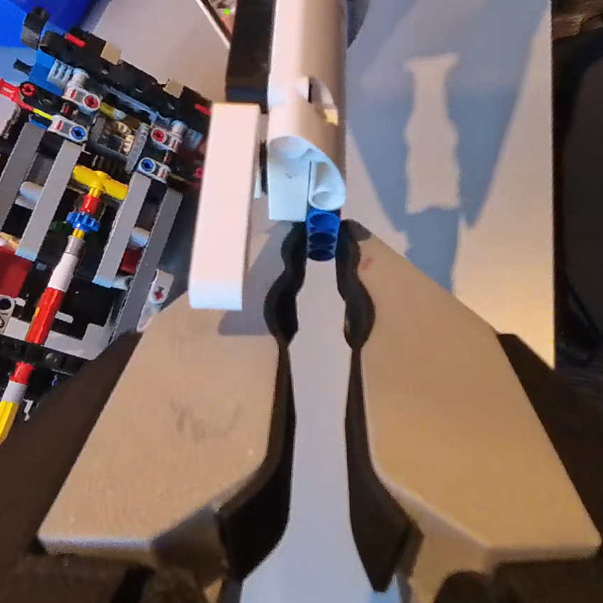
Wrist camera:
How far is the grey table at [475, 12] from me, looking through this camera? ~29.2 cm
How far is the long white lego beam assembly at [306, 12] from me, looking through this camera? ~11.1 cm
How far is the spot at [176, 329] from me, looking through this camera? ~9.8 cm
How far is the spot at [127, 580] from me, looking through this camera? ~6.3 cm
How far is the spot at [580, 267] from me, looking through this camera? ~36.2 cm
